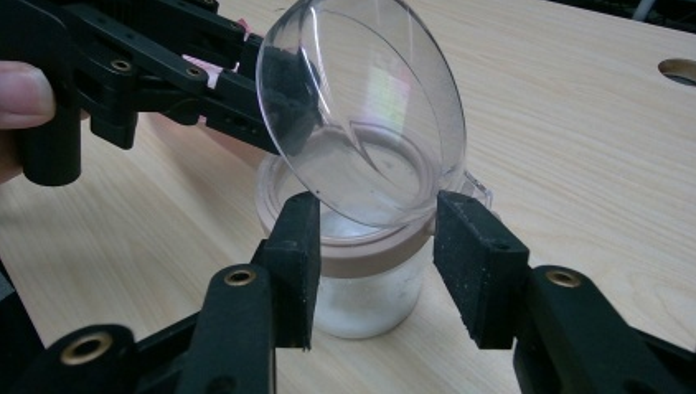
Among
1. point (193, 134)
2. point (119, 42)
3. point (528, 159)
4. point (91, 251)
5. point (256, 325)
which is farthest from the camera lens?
point (193, 134)

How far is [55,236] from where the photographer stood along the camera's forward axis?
255 mm

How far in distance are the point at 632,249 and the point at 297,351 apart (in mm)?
213

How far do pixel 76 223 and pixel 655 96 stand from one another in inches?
19.21

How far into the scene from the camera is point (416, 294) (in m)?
0.196

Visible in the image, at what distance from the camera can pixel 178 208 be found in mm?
265

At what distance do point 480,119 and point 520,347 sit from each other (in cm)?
26.7

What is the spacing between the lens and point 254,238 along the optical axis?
244 mm

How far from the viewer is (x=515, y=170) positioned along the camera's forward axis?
0.270 metres

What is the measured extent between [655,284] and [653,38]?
31.5 centimetres

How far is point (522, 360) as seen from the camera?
0.070 meters

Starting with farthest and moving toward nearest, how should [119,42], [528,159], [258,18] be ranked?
[258,18] → [528,159] → [119,42]

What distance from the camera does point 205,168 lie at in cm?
29.1

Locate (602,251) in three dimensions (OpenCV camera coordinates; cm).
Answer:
(15.9, 3.4, 22.3)

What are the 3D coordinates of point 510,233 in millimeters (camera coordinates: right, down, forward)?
(35, 8, 77)

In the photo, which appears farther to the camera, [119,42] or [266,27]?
[266,27]

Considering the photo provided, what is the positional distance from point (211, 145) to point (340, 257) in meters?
0.217

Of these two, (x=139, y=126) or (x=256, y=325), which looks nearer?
(x=256, y=325)

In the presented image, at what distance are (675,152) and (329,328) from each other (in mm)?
292

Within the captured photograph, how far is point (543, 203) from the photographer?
0.815ft

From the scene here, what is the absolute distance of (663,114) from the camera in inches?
11.84

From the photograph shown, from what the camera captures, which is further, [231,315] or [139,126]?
[139,126]

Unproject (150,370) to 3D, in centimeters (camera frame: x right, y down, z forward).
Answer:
(-3.4, 3.0, 6.2)
